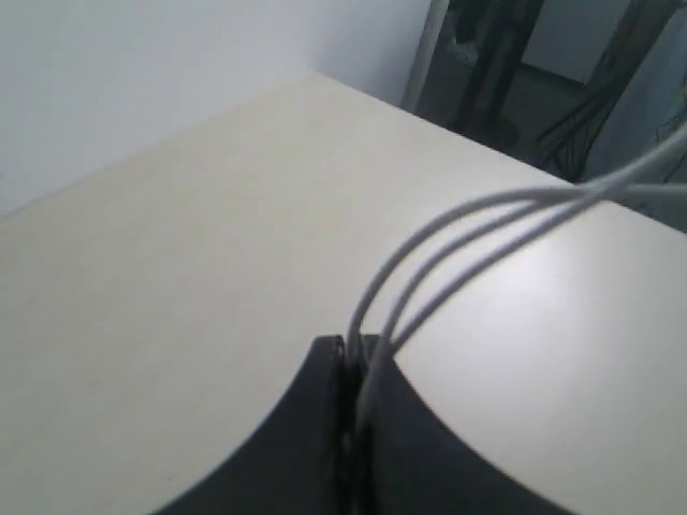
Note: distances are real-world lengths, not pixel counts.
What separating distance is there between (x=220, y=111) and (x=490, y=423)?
1.805 feet

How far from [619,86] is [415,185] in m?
1.67

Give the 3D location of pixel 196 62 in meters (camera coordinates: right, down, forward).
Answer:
(-0.183, -0.217, 0.673)

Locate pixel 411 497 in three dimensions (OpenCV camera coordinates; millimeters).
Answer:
(8, 30, 61)

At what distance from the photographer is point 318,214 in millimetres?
624

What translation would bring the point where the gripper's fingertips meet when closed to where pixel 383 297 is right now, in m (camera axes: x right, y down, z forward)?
(0.041, 0.033, 0.416)

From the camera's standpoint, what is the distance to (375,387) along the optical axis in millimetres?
91

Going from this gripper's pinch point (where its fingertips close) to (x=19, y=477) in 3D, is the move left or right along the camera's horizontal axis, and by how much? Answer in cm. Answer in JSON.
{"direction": "left", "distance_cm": 21.1}

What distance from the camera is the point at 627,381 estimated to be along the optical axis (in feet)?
1.68

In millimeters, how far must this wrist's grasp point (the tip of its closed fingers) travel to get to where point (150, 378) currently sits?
347

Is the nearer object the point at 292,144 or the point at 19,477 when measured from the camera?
the point at 19,477

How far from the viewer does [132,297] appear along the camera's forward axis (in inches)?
18.77

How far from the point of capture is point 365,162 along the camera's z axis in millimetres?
735

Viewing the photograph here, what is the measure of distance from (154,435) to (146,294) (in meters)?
0.14

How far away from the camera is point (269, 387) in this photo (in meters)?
0.43

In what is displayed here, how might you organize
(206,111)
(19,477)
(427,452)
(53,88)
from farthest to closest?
(206,111)
(53,88)
(19,477)
(427,452)

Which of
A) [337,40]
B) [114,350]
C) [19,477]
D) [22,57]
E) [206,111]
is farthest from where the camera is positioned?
[337,40]

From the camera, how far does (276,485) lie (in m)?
0.06

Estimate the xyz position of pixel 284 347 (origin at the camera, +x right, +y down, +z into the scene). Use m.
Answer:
(-0.050, 0.100, 0.467)

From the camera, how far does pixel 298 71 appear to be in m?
0.91

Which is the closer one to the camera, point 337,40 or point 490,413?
point 490,413

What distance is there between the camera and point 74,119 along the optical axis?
552mm

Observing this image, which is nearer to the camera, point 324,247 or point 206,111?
point 324,247

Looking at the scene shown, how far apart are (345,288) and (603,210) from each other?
1.437 feet

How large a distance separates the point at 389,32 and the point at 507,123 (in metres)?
1.71

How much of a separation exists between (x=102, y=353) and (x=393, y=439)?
0.41 meters

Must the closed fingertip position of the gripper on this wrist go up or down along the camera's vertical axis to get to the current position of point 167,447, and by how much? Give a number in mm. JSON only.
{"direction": "down", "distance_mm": 121}
